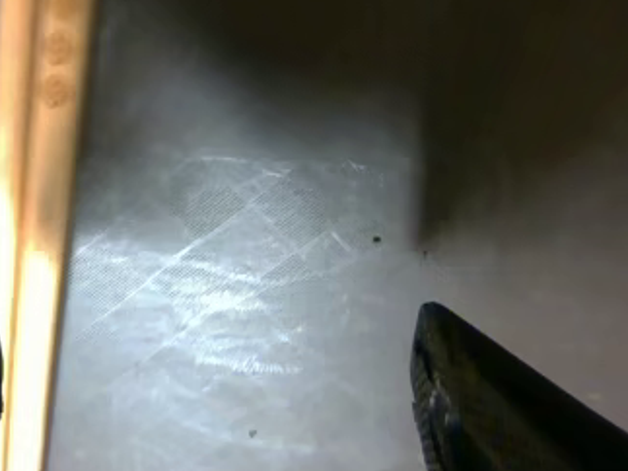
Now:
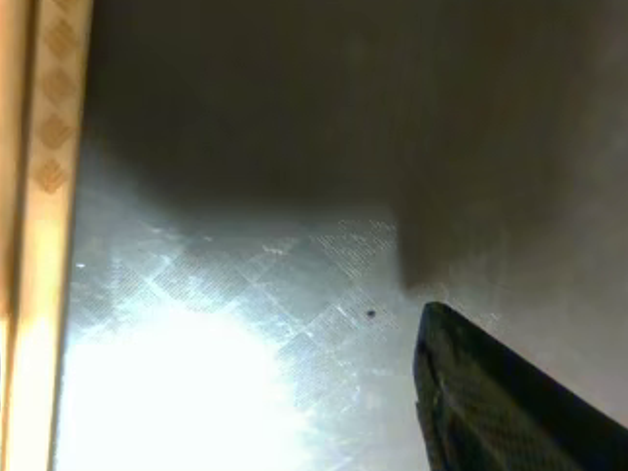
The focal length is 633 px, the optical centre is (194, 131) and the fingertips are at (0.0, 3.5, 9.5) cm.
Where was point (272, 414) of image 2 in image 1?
[259, 334]
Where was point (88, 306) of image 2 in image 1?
[90, 215]
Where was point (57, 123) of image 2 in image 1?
[61, 39]
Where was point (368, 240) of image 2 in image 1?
[367, 169]
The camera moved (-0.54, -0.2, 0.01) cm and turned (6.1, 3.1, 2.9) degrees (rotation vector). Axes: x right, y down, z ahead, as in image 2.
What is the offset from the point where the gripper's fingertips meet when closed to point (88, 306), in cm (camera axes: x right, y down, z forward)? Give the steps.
Match in image 1: (90, 215)
Lens distortion: small
Without the rotation = (90, 215) rotated by (-6.1, -3.1, -2.9) degrees = (58, 292)
Disparity in x = 58 - 88 = -30 px
Pixels from centre = 58 - 194 = -136 px
Depth = (focal length * move right - pixels from centre * move ahead) / disparity = (633 * (-0.54) - (-136) * 0.01) / (-30) = (-341.82 - (-1.36)) / (-30) = -340.46 / (-30) = 11.3 cm
Right of the camera = (x - centre x) * depth / focal length = (88 - 194) * 11.3 / 633 = -1.9 cm
Down from the camera = (y - centre y) * depth / focal length = (306 - 131) * 11.3 / 633 = 3.1 cm
From the fingertips = (right, down, depth) - fingertips = (-1.9, 3.1, 11.3) - (0.0, 3.5, 9.5) = (-1.9, -0.4, 1.8) cm
Would closing now pinch that exact spot? no
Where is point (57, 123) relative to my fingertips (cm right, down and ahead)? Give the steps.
Match in image 1: (61, 39)
Lens distortion: small
Without the rotation = (61, 39) rotated by (-6.1, -3.1, -2.9) degrees = (23, 114)
Disparity in x = 23 - 57 = -34 px
Pixels from centre = 23 - 194 = -171 px
Depth = (focal length * move right - pixels from centre * move ahead) / disparity = (633 * (-0.54) - (-171) * 0.01) / (-34) = (-341.82 - (-1.71)) / (-34) = -340.11 / (-34) = 10.0 cm
Right of the camera = (x - centre x) * depth / focal length = (57 - 194) * 10.0 / 633 = -2.2 cm
Down from the camera = (y - centre y) * depth / focal length = (123 - 131) * 10.0 / 633 = -0.1 cm
From the fingertips = (right, down, depth) - fingertips = (-2.2, -0.1, 10.0) - (0.0, 3.5, 9.5) = (-2.2, -3.6, 0.5) cm
Would closing now pinch that exact spot? no
